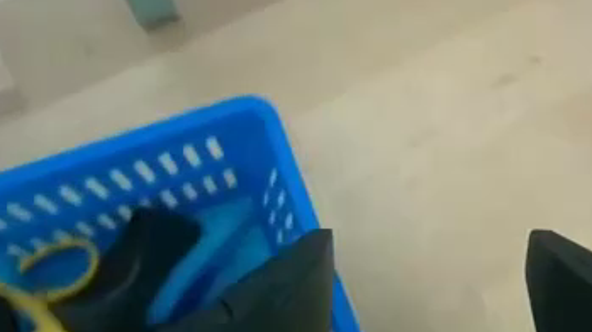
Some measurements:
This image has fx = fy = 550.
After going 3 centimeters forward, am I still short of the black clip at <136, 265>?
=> Yep
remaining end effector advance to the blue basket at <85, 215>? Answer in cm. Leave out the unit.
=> 5.5
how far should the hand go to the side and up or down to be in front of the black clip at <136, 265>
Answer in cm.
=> left: 8.2 and down: 2.9
